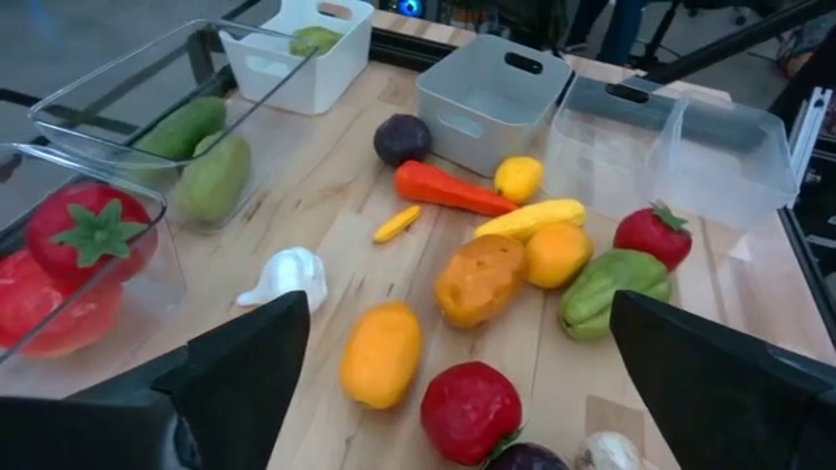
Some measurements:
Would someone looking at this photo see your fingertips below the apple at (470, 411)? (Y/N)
N
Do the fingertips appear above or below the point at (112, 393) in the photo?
above
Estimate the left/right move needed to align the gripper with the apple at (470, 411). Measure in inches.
right by 0.8in
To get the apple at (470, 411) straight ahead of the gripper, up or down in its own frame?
down
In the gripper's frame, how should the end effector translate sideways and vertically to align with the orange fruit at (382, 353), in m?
left by 0.038m, then down by 0.117m
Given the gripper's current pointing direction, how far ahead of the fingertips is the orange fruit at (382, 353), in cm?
15.0cm
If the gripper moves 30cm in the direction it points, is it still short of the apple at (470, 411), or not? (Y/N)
N
